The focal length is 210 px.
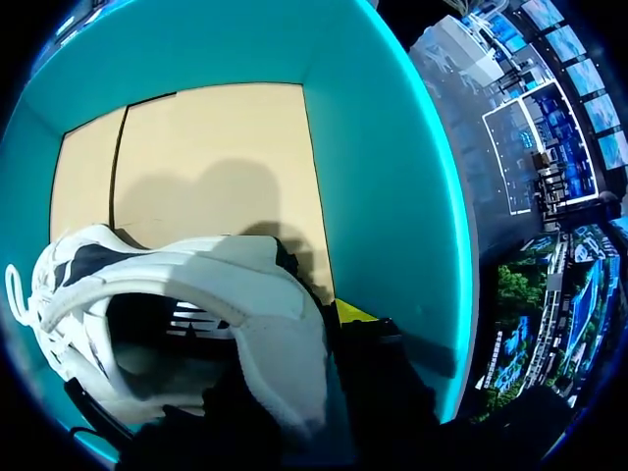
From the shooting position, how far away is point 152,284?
0.06 metres

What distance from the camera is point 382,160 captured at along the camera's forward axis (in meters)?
0.10

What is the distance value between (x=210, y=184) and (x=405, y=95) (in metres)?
0.16

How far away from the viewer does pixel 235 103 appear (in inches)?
6.83

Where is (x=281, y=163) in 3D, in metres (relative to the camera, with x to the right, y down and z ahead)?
(-0.034, -0.058, 0.183)

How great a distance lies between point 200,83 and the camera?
6.09 inches

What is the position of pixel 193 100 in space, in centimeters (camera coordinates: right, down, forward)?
(-13.0, -13.1, 15.9)

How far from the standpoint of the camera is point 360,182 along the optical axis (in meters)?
0.12

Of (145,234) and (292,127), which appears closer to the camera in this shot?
(145,234)

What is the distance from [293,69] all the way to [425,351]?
10.00 inches

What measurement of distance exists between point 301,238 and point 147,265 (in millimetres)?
130

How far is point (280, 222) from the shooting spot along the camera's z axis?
177mm

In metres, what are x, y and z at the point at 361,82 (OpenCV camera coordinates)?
(0.025, -0.085, 0.100)

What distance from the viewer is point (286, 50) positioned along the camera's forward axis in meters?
0.14

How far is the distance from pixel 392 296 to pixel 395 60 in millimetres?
121

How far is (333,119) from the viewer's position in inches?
5.63

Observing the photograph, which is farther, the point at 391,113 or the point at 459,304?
the point at 391,113

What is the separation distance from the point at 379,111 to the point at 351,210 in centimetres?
6.8

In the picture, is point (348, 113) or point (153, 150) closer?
point (348, 113)

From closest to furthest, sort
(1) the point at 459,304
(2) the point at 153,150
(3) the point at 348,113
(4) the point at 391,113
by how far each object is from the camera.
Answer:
(1) the point at 459,304 → (4) the point at 391,113 → (3) the point at 348,113 → (2) the point at 153,150

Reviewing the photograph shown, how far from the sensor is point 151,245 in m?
0.14

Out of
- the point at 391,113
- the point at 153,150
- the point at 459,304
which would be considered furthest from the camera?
the point at 153,150

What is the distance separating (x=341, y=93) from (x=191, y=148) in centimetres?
13.9
